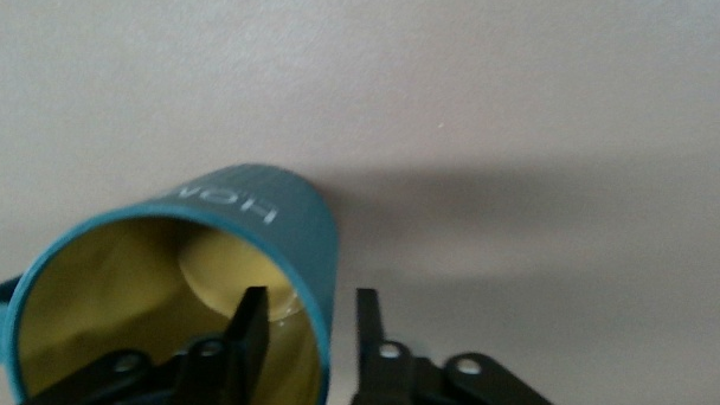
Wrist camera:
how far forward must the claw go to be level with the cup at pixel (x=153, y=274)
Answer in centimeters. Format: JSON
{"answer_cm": 2.6}
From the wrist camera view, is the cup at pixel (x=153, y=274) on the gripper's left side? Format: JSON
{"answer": true}
